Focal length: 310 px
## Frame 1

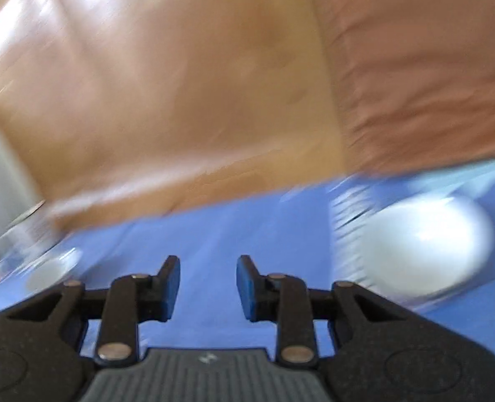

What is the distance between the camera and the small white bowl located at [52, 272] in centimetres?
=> ~38.1 cm.
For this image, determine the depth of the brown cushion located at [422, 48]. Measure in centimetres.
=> ~32.3 cm.
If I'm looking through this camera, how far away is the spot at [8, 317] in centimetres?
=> ~5.7 cm.
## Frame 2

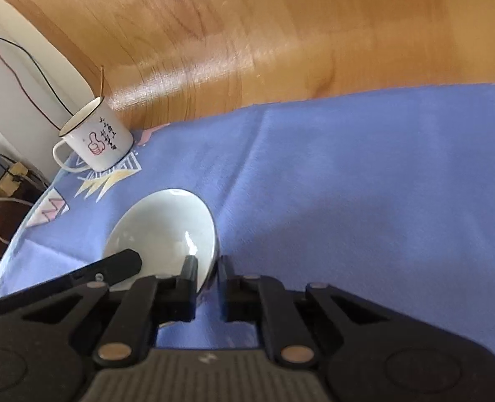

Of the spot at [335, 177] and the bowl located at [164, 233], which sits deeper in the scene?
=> The spot at [335, 177].
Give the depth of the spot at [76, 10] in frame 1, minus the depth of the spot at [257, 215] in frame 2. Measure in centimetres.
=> 14.1 cm.
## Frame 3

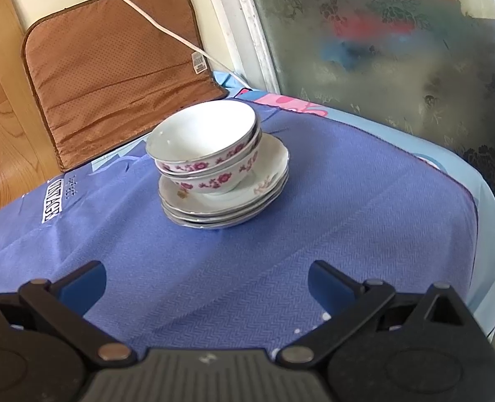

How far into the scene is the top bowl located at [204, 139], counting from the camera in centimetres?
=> ~25.5 cm.
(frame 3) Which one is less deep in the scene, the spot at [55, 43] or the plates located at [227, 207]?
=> The plates located at [227, 207].
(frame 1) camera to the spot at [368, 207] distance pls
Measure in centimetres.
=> ~32.2 cm.
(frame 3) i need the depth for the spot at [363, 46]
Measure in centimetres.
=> ~43.3 cm.
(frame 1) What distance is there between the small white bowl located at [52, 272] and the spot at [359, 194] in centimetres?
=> ~43.3 cm.
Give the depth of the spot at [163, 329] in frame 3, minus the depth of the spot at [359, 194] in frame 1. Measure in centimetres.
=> -17.1 cm.
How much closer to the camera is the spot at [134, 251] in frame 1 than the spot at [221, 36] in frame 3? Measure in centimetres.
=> 22.7 cm.
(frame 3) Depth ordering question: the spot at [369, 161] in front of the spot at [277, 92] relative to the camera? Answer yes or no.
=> Yes.
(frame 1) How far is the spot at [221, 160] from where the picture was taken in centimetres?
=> ~50.0 cm.
